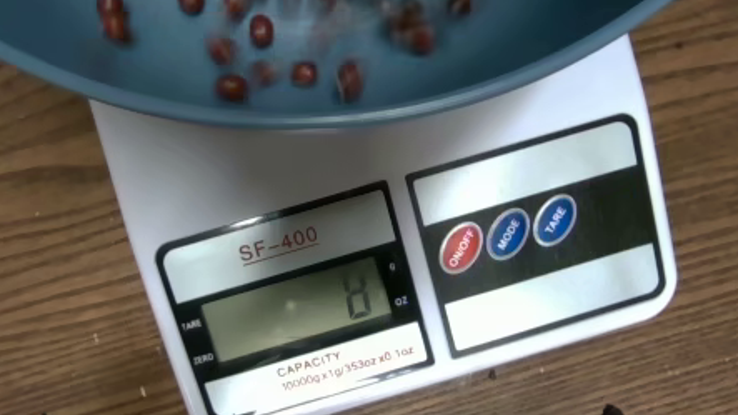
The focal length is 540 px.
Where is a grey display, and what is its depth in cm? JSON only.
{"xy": [267, 317], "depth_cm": 15.6}
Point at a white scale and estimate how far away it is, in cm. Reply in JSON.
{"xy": [387, 257], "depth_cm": 15.6}
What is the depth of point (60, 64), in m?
0.08
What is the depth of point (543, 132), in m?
0.15
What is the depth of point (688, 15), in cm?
17.7
